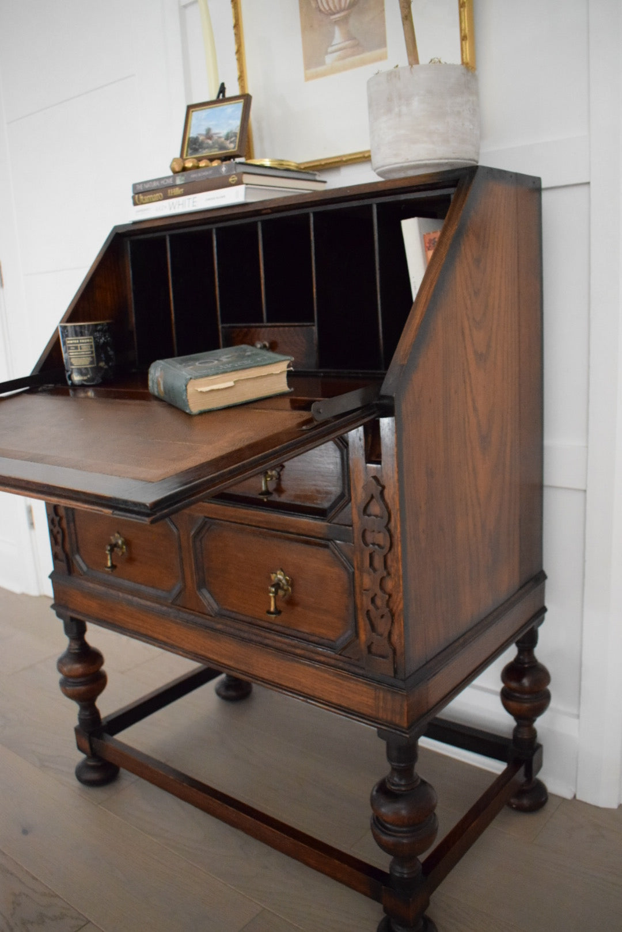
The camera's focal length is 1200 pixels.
**Question:** please estimate depth for the white concrete plant pot
I need it in m.
**Answer:** 1.73 metres

**Question:** What is the depth value of the book with worn pages at (218, 378) (m)?
**Answer:** 1.64 metres

**Question:** Tell me which of the surface at (599, 612) and the bureau side panel at (474, 425) sits nearer to the lens.
**Answer:** The bureau side panel at (474, 425)

**Question:** Depth reading at the carved wooden panel at (376, 544) (m)?
**Answer:** 1.57 metres

**Question:** How far is the surface at (295, 39) from me, looking through this camera (m)?
**Answer:** 2.13 metres

**Question:** What's the length of the vector from the carved wooden panel at (376, 544) to the bureau side panel at (474, 425) (m)?
**Answer:** 0.24 metres

**Question:** Which of these two is further from the camera: the surface at (584, 611), the surface at (443, 654)?
**Answer:** The surface at (584, 611)

